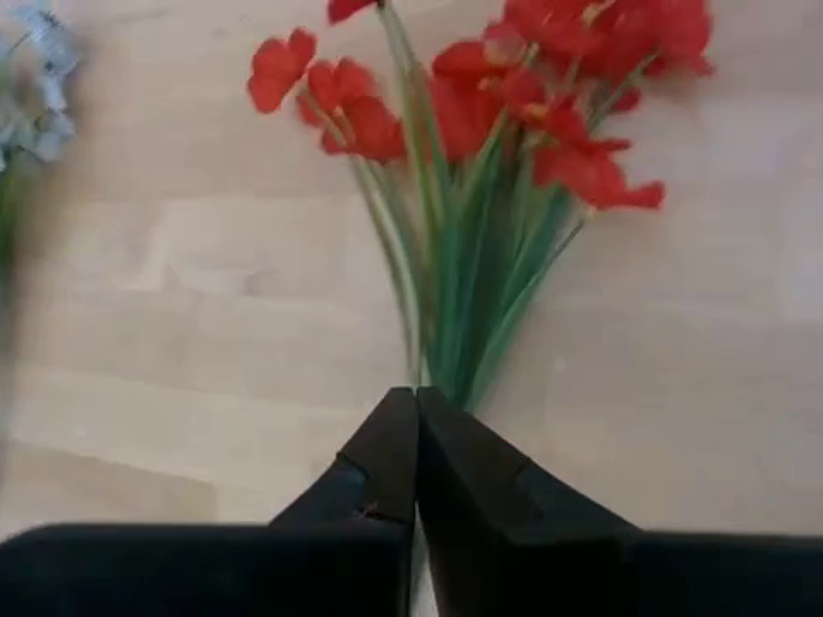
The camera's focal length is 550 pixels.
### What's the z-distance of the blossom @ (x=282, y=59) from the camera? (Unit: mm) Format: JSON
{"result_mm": 258}

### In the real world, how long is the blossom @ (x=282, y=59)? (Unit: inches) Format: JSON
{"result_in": 1.5}

